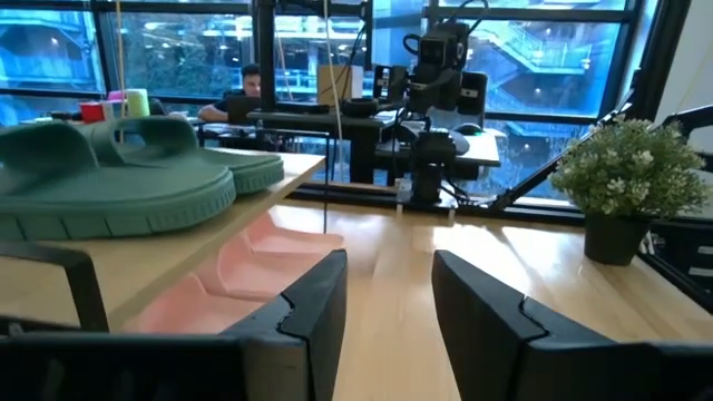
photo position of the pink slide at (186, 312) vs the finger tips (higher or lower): Lower.
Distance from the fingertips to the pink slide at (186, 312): 339 millimetres.
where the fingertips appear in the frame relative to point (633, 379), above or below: Above.
